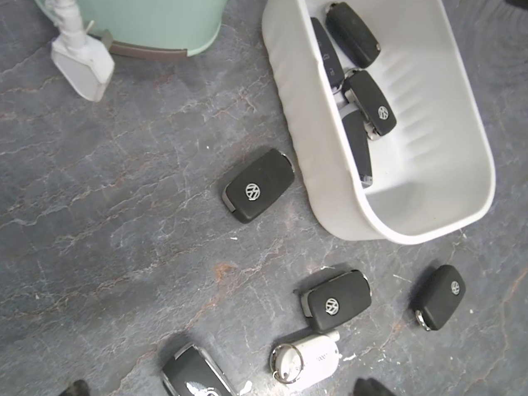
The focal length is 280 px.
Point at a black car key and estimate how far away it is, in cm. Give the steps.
Location: (338, 299)
Opposite edges: (327, 280), (347, 320)
Apparent size = √((347 − 327)² + (320 − 280)²) = 45 px
Actual size ≈ 3.4 cm
Distance from the camera = focal length × actual size ÷ apparent size = 280 × 3.4 ÷ 45 = 21.2 cm
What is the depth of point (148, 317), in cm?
19.2
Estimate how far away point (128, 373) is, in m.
0.183
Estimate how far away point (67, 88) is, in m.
0.197
